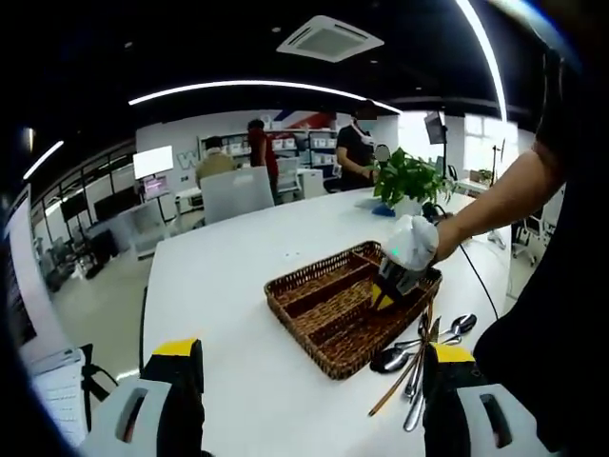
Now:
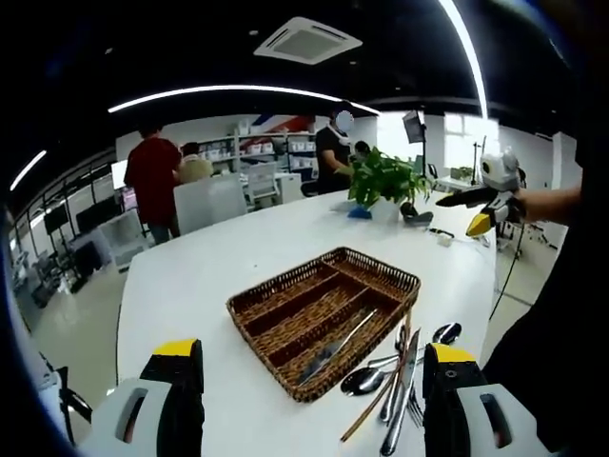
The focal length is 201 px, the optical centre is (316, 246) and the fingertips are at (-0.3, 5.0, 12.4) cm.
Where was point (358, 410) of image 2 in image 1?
[385, 386]
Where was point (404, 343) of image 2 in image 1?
[426, 329]
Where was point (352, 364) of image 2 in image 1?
[382, 345]
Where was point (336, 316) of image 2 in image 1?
[367, 303]
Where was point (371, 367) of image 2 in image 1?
[398, 348]
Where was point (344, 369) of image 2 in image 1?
[375, 349]
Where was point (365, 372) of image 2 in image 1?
[393, 353]
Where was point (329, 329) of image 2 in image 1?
[361, 314]
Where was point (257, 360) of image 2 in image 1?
[293, 340]
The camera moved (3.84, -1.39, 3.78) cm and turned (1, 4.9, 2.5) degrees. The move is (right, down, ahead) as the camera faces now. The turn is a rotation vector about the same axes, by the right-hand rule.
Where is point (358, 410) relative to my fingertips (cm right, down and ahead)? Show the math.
In image 1: (385, 386)
Lens distortion: too large to triangulate
Depth ≈ 20.8 cm
Right of the camera ≈ 5.8 cm
Down from the camera ≈ 22.9 cm
From the fingertips = (right, down, depth) - fingertips = (5.8, 22.9, 20.8) - (-0.3, 5.0, 12.4) = (6.1, 17.9, 8.4) cm
If I closed now, would that point be between the fingertips? no
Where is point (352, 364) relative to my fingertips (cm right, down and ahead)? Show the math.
In image 1: (382, 345)
Lens distortion: too large to triangulate
Depth ≈ 26.8 cm
Right of the camera ≈ 5.5 cm
Down from the camera ≈ 18.0 cm
From the fingertips = (right, down, depth) - fingertips = (5.5, 18.0, 26.8) - (-0.3, 5.0, 12.4) = (5.8, 13.0, 14.4) cm
If I closed now, would that point be between the fingertips? no
